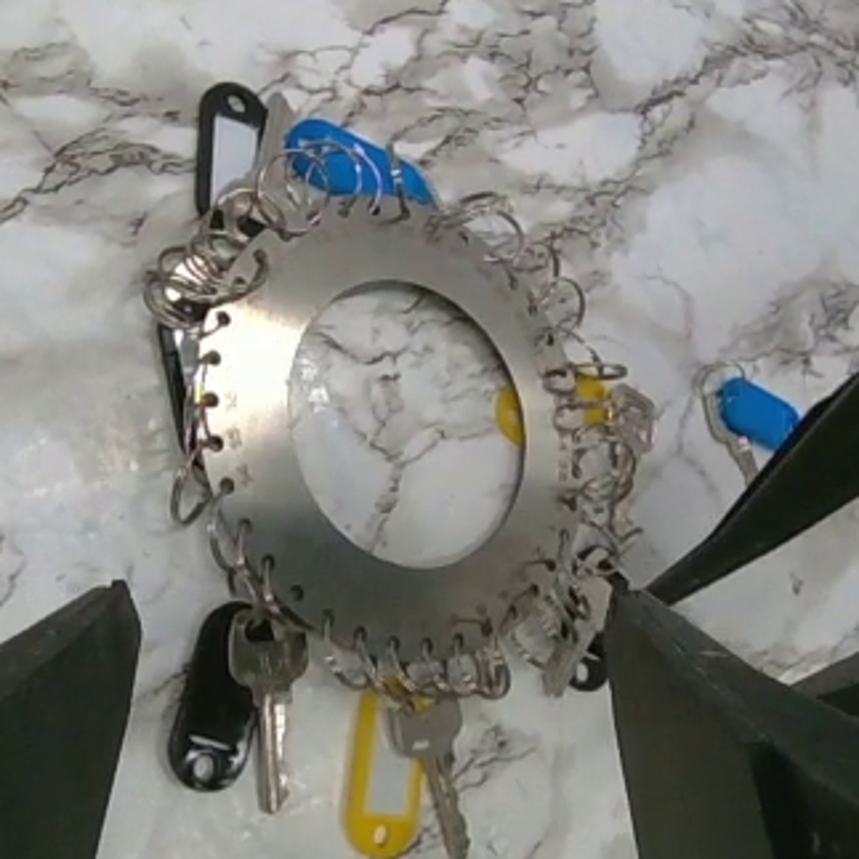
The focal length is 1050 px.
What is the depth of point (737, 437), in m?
0.399
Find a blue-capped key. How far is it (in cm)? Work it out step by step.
Pixel: (315, 144)
Endpoints: (287, 135), (423, 203)
Apparent size = sqrt((423 - 287)^2 + (203 - 135)^2) = 152 px
Physical size: about 4.6 cm
Depth = focal length * physical size / apparent size = 1050 * 4.6 / 152 = 31.8 cm
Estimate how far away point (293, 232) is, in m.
0.293
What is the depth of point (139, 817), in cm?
25.2
